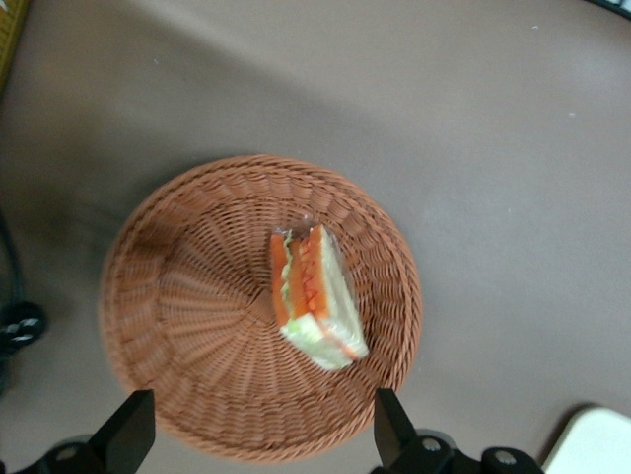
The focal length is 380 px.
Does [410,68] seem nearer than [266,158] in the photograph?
No

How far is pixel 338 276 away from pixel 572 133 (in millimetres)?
283

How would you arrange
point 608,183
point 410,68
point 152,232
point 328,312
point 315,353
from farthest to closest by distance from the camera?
point 608,183
point 410,68
point 152,232
point 315,353
point 328,312

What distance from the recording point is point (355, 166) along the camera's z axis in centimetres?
38.2

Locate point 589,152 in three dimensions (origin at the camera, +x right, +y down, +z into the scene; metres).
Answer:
(0.279, -0.092, 0.391)

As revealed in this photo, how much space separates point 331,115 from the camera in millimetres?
373

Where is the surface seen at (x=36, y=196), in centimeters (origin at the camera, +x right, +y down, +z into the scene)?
(-27.6, -4.5, 37.2)

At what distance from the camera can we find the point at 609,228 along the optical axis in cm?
40.4

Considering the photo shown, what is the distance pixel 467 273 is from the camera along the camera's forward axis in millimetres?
405

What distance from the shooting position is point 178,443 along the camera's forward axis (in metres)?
0.42

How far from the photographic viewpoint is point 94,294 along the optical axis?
0.39 m

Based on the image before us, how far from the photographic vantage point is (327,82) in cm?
36.9

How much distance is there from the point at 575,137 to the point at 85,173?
49.2cm

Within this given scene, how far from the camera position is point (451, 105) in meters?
0.38

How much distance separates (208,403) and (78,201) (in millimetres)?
239

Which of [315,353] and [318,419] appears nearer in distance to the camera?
[315,353]

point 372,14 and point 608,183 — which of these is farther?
point 608,183

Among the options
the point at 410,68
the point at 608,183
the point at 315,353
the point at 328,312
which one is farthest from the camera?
the point at 608,183

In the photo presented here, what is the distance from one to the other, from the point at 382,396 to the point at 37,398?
43.1 cm

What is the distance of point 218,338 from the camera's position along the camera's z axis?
389 mm

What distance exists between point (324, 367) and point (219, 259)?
5.89 inches

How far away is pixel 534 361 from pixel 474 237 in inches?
6.33

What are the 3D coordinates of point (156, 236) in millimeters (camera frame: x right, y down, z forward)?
(-149, -5, 351)
